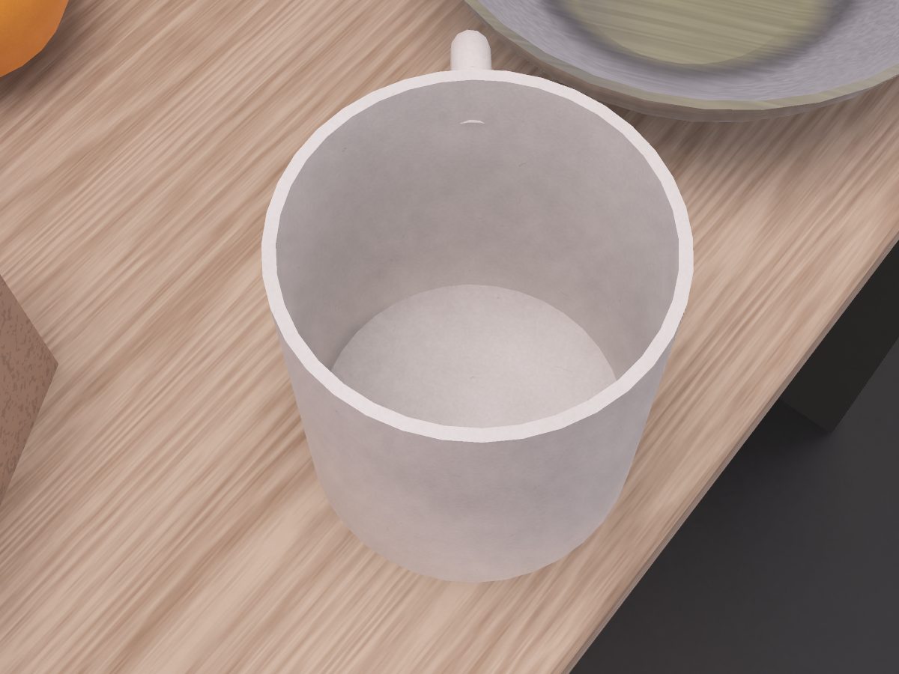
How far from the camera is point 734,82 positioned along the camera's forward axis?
402mm

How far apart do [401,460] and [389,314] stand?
108 millimetres

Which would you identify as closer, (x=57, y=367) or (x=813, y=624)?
(x=57, y=367)

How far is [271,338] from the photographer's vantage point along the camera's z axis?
36.8cm

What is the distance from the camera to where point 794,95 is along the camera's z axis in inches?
15.07

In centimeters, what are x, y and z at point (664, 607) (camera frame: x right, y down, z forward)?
(21.2, 26.7, 125.5)

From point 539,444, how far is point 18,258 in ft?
0.655

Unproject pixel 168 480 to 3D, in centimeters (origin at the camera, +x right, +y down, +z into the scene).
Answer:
(-7.7, 3.9, 34.9)

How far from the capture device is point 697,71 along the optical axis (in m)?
0.405

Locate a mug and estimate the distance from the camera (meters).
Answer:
[476,312], 0.367 meters

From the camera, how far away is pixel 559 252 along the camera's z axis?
1.117ft

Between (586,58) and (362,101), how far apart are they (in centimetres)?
14.1

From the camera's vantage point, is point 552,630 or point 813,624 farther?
point 813,624

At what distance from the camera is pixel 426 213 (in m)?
0.333

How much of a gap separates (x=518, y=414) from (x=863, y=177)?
0.135 metres

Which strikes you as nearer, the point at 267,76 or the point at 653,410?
the point at 653,410

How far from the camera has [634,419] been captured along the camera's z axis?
27.7 cm

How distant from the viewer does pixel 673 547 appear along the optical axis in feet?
4.207
